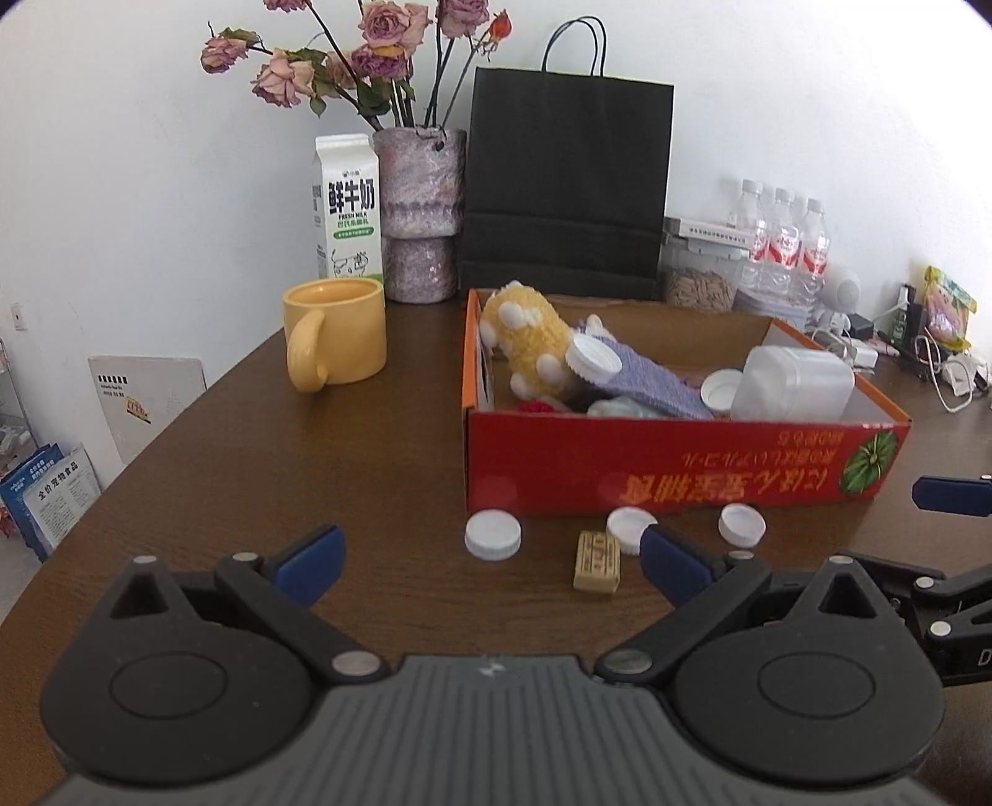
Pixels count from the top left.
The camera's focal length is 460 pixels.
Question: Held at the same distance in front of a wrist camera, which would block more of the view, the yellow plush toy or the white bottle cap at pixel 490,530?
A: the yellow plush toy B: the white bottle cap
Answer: A

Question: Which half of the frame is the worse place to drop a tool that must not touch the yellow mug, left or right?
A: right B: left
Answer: B

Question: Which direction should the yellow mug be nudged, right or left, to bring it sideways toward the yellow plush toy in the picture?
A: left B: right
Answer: B

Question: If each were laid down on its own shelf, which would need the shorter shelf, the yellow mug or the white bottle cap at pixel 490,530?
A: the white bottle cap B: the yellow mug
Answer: A

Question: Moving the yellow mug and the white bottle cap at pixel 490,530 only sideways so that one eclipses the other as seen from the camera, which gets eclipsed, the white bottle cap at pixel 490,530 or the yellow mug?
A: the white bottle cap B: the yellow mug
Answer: B

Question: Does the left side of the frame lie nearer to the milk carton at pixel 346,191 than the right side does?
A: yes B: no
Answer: A

